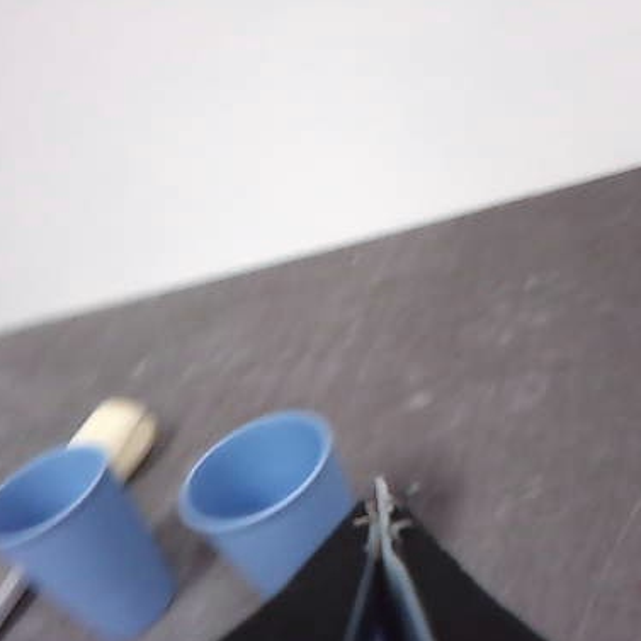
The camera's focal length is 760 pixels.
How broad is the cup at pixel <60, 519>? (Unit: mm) 73mm
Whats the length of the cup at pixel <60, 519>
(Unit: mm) 123mm
